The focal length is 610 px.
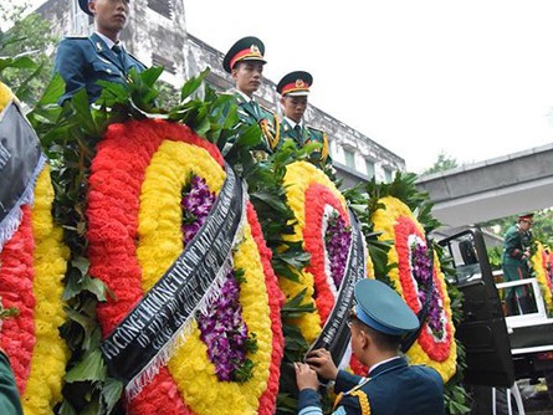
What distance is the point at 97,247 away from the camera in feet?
7.00

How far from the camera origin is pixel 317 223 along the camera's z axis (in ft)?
11.0

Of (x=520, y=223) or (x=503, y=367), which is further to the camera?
(x=520, y=223)

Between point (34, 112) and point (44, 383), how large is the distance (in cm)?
97

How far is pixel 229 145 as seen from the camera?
9.70 feet

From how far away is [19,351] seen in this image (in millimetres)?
1722

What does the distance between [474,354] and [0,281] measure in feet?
13.9

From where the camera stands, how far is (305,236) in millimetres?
3263

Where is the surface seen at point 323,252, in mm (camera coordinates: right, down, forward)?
(250, 242, 3285)

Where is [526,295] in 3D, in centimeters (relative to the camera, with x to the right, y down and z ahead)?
(358, 126, 902)

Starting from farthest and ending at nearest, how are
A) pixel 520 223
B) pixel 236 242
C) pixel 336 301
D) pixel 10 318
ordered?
pixel 520 223
pixel 336 301
pixel 236 242
pixel 10 318

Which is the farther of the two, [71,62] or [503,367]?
[503,367]

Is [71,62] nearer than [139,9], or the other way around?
[71,62]

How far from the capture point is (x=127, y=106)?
2.37 meters

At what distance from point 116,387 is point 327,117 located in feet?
82.5

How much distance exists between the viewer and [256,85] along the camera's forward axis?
4.72m

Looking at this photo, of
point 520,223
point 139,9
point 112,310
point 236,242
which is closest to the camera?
point 112,310

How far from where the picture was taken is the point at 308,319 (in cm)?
304

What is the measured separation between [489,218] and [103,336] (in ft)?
50.0

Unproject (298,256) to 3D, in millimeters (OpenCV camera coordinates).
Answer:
(113, 251, 3138)

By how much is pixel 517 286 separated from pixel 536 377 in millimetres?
1274

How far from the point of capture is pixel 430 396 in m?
2.63

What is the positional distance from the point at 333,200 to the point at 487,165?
395 inches
